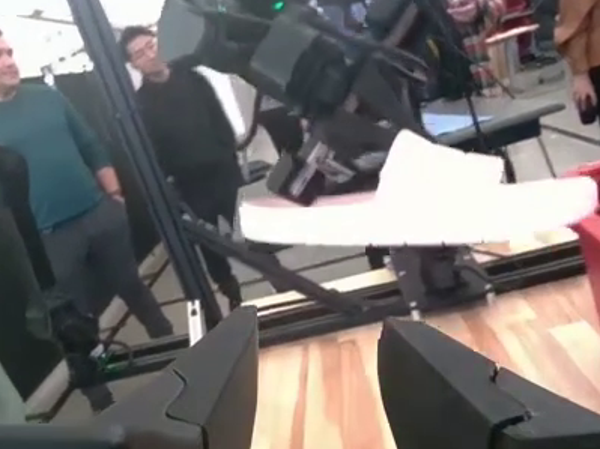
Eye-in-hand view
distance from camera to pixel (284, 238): 37.0 cm.
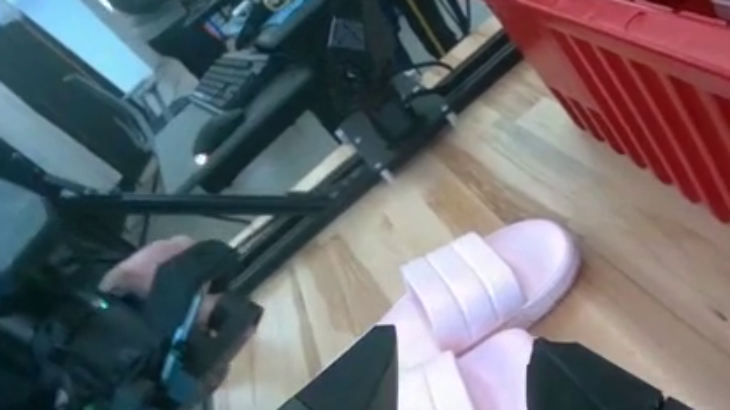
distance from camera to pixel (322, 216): 73.9 cm.
